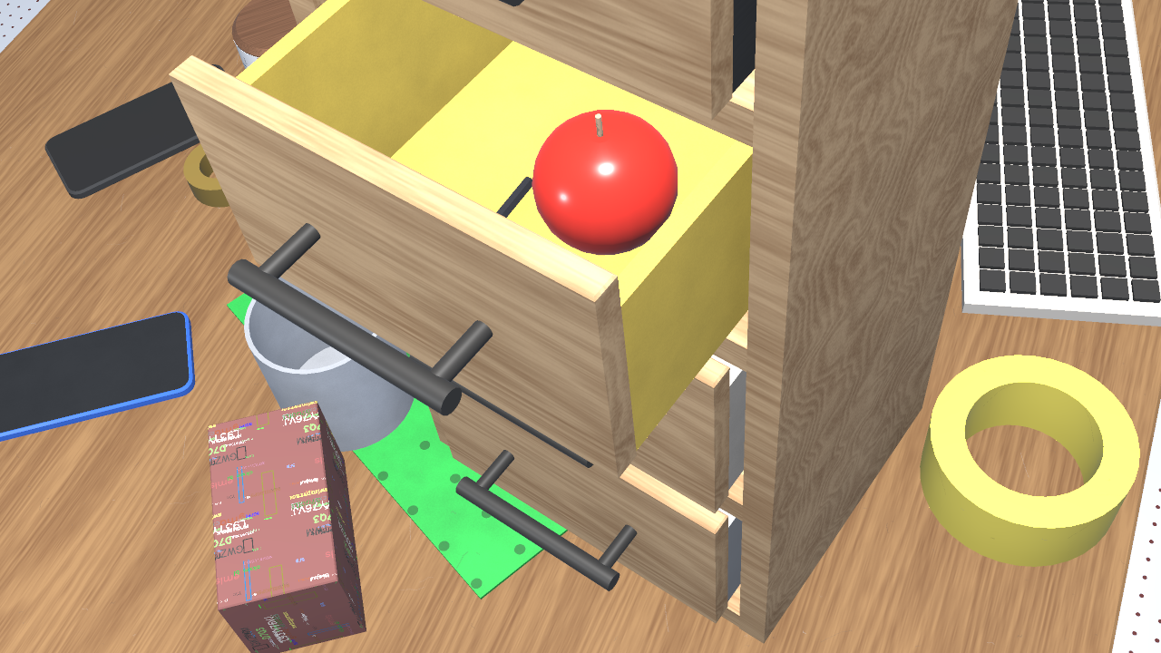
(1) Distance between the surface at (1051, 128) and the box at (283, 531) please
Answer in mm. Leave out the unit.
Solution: 594
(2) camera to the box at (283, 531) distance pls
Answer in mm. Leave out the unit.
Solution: 711
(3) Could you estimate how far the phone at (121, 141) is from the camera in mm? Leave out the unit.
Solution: 998
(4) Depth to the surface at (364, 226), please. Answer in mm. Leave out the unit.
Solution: 452
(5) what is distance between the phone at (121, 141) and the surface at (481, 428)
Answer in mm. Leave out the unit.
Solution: 457
